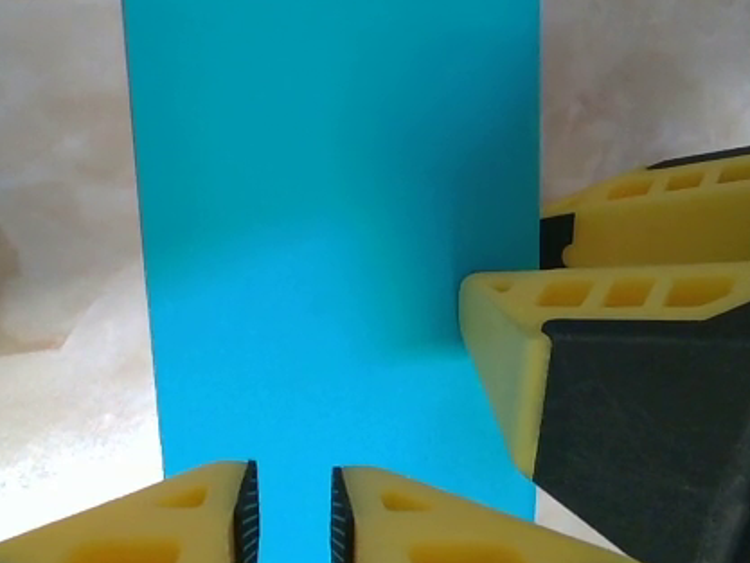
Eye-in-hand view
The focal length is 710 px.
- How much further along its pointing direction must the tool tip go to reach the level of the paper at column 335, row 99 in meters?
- 0.074 m.
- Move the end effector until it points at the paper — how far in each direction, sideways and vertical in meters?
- 0.008 m right / 0.034 m up.
